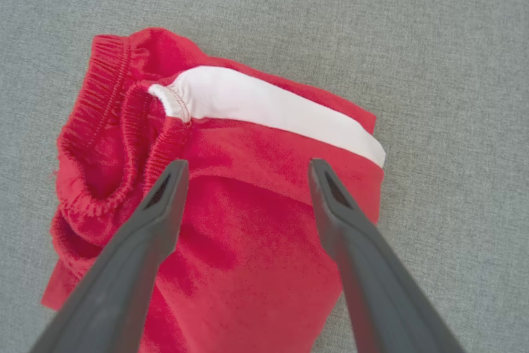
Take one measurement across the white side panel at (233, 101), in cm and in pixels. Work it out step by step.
True size ≈ 11.0 cm
Edges: (156, 83), (367, 132)
Apparent size = √((367 - 156)² + (132 - 83)²) = 217 px
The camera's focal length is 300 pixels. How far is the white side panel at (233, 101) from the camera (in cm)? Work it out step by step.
Distance = focal length × true size / apparent size = 300 × 11.0 / 217 = 15.2 cm
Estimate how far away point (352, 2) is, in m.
0.193
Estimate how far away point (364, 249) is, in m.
0.072
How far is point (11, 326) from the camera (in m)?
0.184
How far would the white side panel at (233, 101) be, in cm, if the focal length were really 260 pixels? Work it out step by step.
Distance = focal length × true size / apparent size = 260 × 11.0 / 217 = 13.2 cm
